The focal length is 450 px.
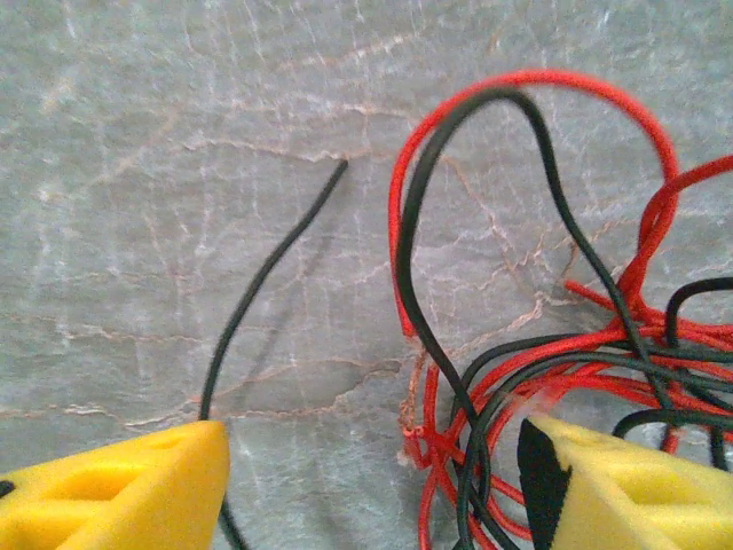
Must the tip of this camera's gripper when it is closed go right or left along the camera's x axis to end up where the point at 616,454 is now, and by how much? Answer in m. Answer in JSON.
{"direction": "right", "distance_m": 0.040}

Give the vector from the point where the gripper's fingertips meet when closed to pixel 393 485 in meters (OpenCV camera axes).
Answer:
(0.009, 0.034, 0.053)

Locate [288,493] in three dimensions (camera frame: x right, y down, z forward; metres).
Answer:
(-0.024, 0.072, 0.148)

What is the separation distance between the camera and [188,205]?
172 mm

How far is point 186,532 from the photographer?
80mm

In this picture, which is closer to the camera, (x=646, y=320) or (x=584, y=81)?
(x=646, y=320)

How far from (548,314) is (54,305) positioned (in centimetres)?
17.9

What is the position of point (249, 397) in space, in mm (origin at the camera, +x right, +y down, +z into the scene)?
(-39, 42, 155)

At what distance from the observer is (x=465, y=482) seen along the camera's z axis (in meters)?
0.131

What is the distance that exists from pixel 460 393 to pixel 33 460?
5.80 inches

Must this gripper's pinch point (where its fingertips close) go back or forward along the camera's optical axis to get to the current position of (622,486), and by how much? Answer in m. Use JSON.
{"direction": "back", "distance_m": 0.024}

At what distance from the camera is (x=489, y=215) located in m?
0.164

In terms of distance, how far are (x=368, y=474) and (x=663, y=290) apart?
120 millimetres

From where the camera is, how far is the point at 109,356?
16.1 centimetres

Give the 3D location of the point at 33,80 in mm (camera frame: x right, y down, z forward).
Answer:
(-138, -82, 188)

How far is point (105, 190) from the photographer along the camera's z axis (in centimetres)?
17.5

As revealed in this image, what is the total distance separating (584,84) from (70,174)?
0.673 feet

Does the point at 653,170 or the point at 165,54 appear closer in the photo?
the point at 653,170

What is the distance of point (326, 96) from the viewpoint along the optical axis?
0.178 metres

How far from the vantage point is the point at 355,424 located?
0.497 ft

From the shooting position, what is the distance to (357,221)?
6.56 inches

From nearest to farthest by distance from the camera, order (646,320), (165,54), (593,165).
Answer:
1. (646,320)
2. (593,165)
3. (165,54)

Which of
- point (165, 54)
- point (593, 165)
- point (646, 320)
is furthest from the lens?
point (165, 54)

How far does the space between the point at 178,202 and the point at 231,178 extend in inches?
0.89

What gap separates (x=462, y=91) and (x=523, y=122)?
2.7 cm

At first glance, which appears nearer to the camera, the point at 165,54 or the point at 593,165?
the point at 593,165

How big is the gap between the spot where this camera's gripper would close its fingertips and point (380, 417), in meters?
0.060
